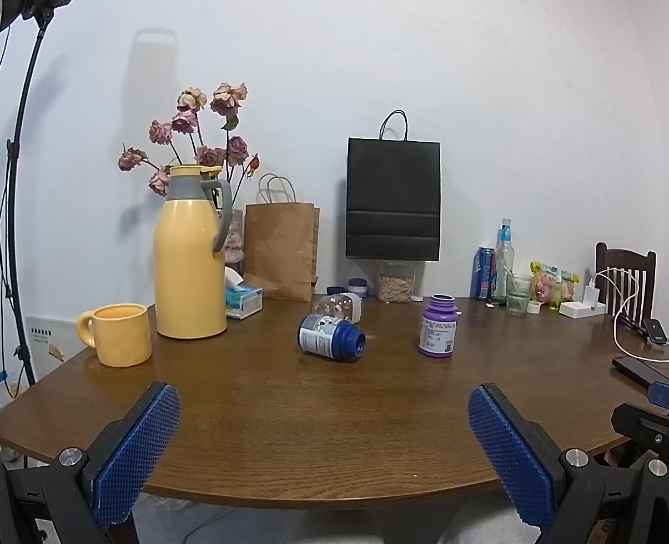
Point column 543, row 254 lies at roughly 106cm from the camera.
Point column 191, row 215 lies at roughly 54cm from the camera.
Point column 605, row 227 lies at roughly 107cm from the camera.
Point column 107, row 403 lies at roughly 32cm from the camera.
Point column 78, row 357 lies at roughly 42cm from the camera.
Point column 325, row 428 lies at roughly 34cm from the camera.
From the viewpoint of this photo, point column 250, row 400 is 38cm away.
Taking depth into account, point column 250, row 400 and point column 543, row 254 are 111cm apart.
